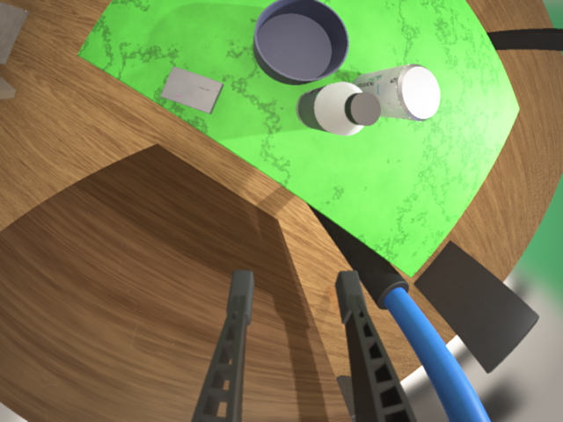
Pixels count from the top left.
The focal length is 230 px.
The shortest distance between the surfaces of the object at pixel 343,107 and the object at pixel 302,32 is 0.01 meters.
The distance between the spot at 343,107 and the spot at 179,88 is 0.20 meters.
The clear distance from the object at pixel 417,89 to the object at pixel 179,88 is 0.18 meters.
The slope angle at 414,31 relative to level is 0 degrees.
